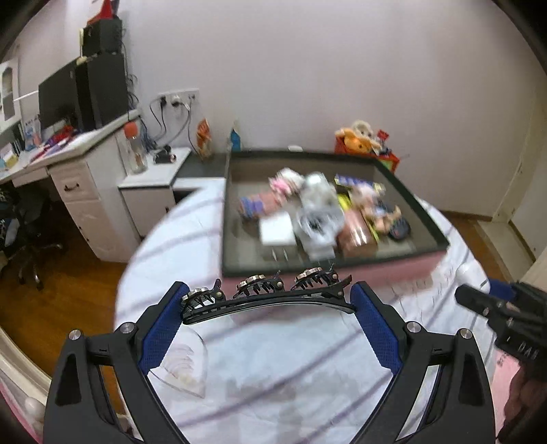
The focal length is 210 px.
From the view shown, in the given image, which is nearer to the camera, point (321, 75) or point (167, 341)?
point (167, 341)

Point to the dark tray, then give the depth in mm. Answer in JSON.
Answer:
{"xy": [421, 213], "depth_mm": 252}

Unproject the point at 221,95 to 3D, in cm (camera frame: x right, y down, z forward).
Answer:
(-24.5, -67.4, 92.7)

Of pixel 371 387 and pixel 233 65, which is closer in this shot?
pixel 371 387

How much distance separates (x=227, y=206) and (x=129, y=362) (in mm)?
203

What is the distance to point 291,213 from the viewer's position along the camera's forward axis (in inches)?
11.88

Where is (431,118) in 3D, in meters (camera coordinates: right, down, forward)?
(1.099, -0.716, 0.956)

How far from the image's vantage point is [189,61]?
0.775 metres

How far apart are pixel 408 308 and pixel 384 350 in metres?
0.180

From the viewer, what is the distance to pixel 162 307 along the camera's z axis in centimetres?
8.2

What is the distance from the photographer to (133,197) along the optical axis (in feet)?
2.876

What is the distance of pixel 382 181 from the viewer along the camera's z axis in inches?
13.63

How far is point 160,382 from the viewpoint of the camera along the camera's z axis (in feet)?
0.416

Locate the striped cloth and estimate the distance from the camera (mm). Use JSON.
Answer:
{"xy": [291, 359], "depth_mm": 159}

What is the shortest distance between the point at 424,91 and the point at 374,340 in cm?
150.0

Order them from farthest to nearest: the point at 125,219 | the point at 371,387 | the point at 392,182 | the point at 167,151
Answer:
1. the point at 167,151
2. the point at 125,219
3. the point at 392,182
4. the point at 371,387

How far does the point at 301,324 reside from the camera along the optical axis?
0.185 m

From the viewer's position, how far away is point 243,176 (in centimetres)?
35.1

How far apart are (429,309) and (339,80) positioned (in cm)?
112.5

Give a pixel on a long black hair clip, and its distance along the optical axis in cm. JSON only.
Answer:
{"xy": [267, 295], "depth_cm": 9.8}
